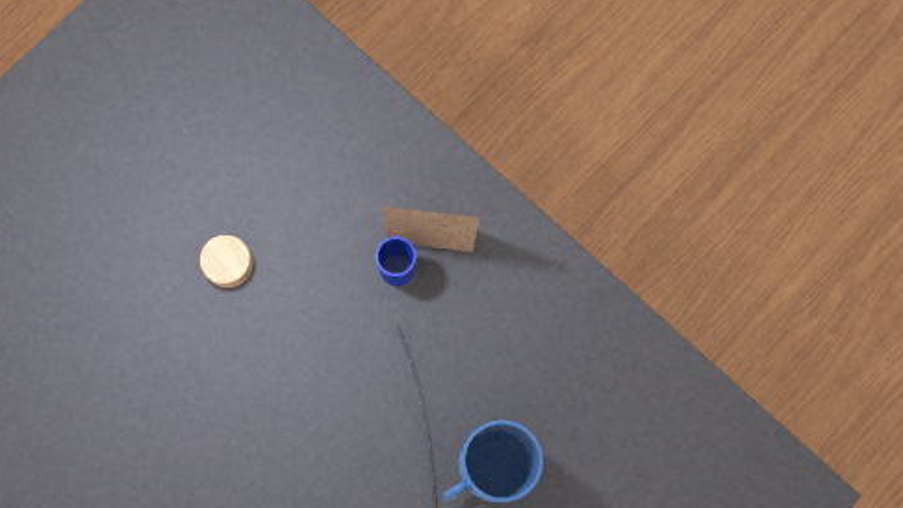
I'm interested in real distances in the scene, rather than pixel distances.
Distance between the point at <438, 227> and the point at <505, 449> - 26.3cm
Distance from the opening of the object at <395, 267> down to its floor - 6.2cm
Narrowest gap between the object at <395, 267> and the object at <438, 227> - 0.9cm
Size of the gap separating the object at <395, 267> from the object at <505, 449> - 18.9cm
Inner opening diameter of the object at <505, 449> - 7.7cm
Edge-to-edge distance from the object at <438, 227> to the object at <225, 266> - 16.0cm
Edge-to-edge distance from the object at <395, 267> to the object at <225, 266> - 14.9cm
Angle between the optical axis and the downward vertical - 14 degrees
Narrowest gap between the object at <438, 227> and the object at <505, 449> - 20.8cm
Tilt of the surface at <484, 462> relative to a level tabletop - 0 degrees
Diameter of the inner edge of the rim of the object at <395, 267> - 4.0cm
